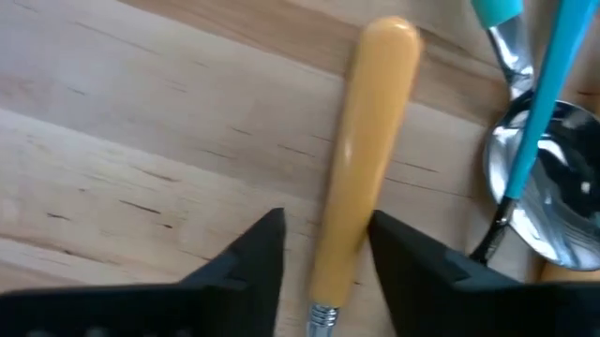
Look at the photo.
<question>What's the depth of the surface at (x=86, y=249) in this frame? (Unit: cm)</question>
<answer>Maybe 10.8 centimetres.</answer>
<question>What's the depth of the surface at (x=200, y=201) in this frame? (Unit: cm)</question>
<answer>Maybe 10.7 centimetres.</answer>
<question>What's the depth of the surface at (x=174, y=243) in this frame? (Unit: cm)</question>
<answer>Maybe 10.9 centimetres.</answer>
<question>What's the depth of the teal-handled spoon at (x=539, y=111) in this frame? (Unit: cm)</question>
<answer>Maybe 9.4 centimetres.</answer>
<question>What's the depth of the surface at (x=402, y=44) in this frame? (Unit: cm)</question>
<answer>Maybe 8.9 centimetres.</answer>
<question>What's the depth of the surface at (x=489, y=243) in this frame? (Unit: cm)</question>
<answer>Maybe 10.7 centimetres.</answer>
